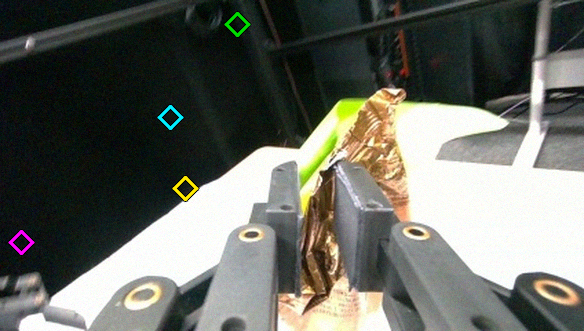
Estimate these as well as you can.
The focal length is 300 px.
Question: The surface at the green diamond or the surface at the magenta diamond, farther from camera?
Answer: surface at the green diamond

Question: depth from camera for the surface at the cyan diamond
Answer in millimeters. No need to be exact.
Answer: 1189

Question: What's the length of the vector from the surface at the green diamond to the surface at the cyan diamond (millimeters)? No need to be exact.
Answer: 516

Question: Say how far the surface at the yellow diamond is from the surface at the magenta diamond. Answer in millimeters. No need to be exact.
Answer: 539

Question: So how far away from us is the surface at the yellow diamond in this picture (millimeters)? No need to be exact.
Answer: 1267

